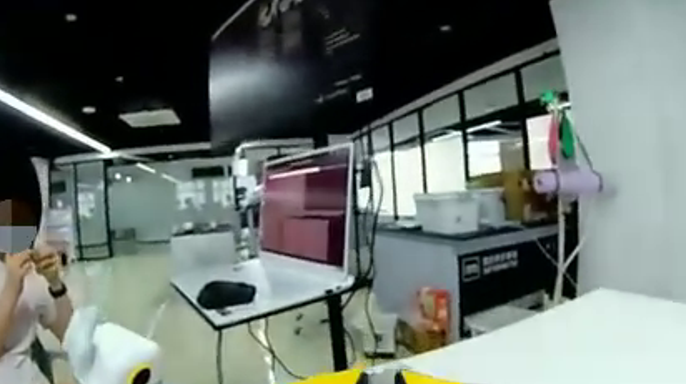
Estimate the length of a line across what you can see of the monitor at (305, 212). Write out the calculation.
Actual size ≈ 21.8 cm
Edge pixels: (303, 259), (309, 153)
Size in pixels = sqrt((309 - 303)^2 + (259 - 153)^2) = 106 px
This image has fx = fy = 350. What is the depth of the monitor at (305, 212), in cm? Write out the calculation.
Distance = focal length * actual size / size in pixels = 350 * 21.8 / 106 = 72.0 cm
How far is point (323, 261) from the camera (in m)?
0.650
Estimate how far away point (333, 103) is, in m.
0.542
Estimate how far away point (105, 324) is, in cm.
20.9
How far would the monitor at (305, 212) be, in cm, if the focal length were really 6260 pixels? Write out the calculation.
Distance = focal length * actual size / size in pixels = 6260 * 21.8 / 106 = 1287.4 cm
